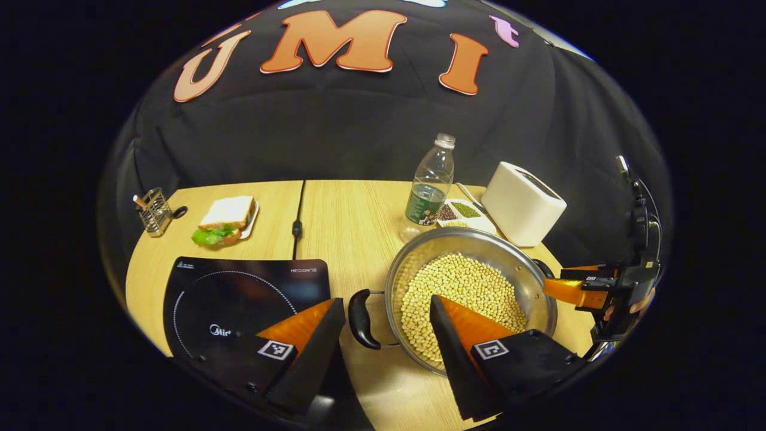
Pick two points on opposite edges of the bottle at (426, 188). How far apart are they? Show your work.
Actual size ≈ 5.5 cm
Edges: (412, 183), (446, 195)
Apparent size = √((446 − 412)² + (195 − 183)²) = 36 px
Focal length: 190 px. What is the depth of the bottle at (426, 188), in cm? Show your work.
Depth = focal length × actual size / apparent size = 190 × 5.5 / 36 = 29.0 cm
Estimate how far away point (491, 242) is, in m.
0.28
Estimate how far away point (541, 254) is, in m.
0.38
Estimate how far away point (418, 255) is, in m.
0.26
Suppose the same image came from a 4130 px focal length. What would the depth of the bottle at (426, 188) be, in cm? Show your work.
Depth = focal length × actual size / apparent size = 4130 × 5.5 / 36 = 631.0 cm
